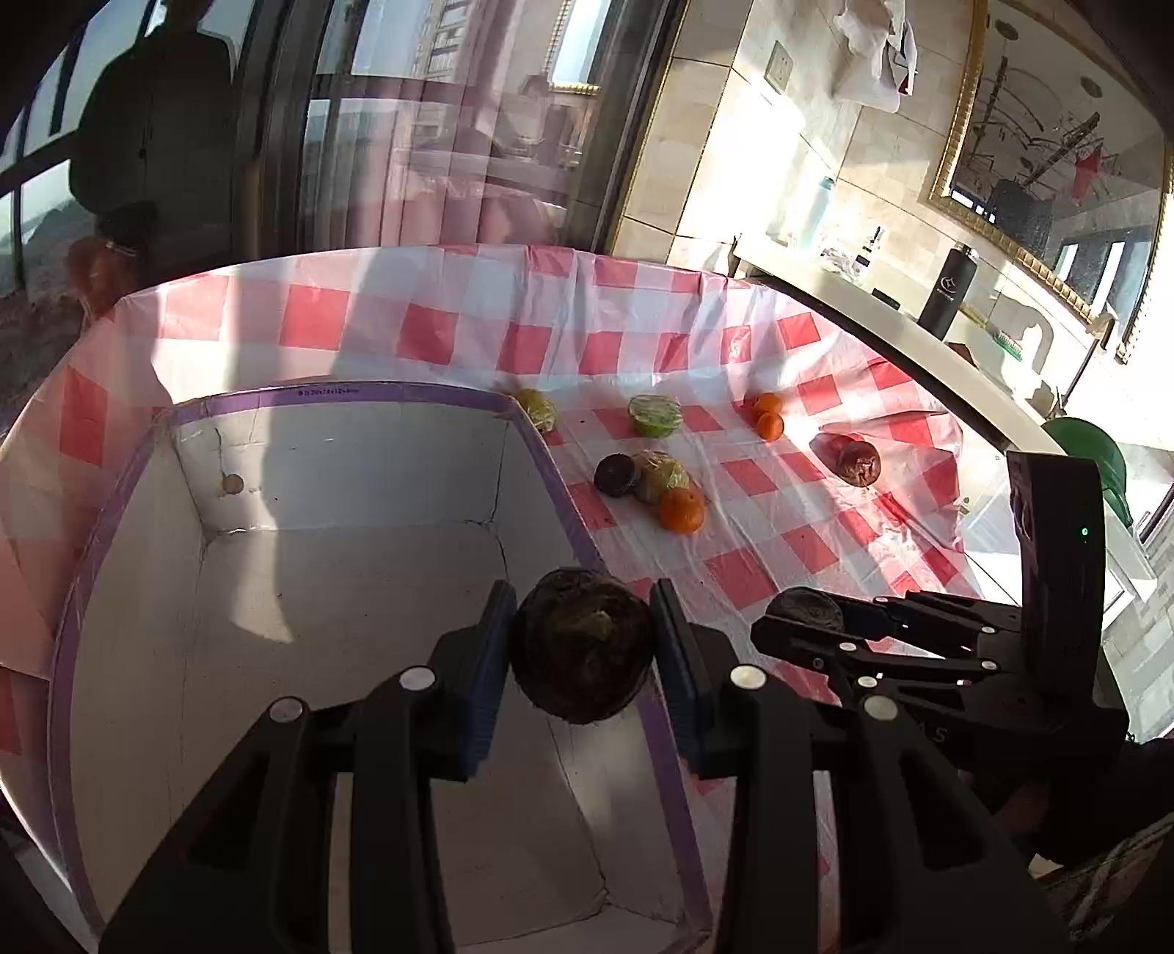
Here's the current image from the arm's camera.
Would a gripper starting at the right edge of the image have less or more risk of hitting the open purple box at (353,470) than one at the left edge? -> Less
If columns are counted from the image's right edge, is the black bottle at (947,287)'s column number minus the dark round fruit at (584,646)'s negative or positive? -> Negative
Which side of the image has the open purple box at (353,470) in it, right or left? -> Left
If the dark round fruit at (584,646) and the black bottle at (947,287) were packed into a tray keeping their left-to-right order from the photo, which end would the dark round fruit at (584,646) go in, right or left? -> Left
